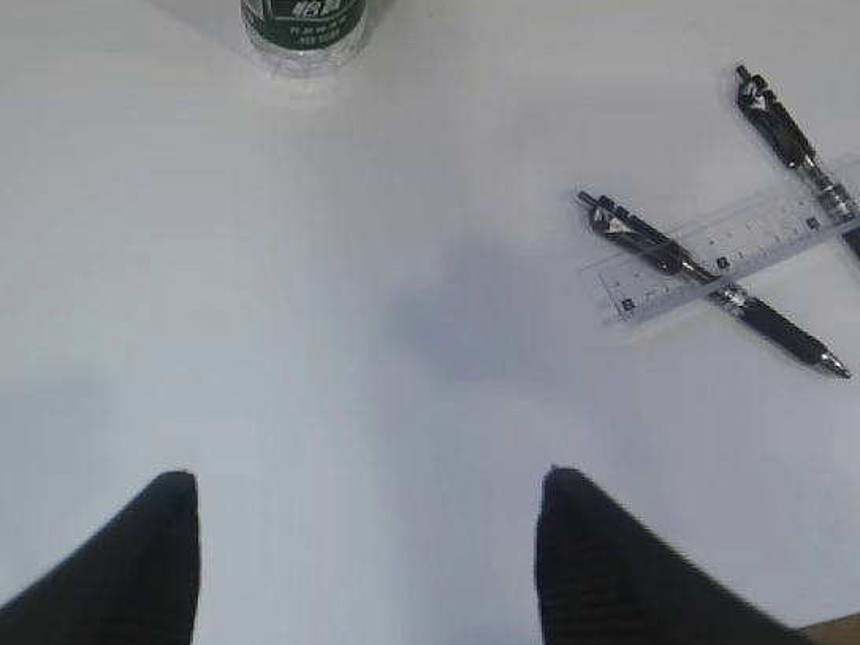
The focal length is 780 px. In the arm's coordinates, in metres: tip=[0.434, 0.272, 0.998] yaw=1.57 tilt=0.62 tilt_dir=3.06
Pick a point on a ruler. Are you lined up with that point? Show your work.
Ruler: pixel (734, 252)
Where the gripper would land if lowered straight down: (331, 523)
Error right in the picture ≈ 0.192 m
Error up in the picture ≈ 0.128 m
Picture right, in the arm's axes = (cos(yaw), sin(yaw)) = (cos(1.57), sin(1.57)) = (0.001, 1.000)
Picture up, in the arm's axes = (-sin(yaw), cos(yaw)) = (-1.000, 0.001)
Move = error right × picture right + error up × picture up = 0.192 × (0.001, 1.000) + 0.128 × (-1.000, 0.001) = (-0.128, 0.192) m
Goal = tip + move = (0.434, 0.272) + (-0.128, 0.192) = (0.306, 0.464) m
Distance to move = √((-0.128)² + 0.192²) = 0.231 m
Lined up (within 0.02 m)? 0.231 ≥ 0.02, so no
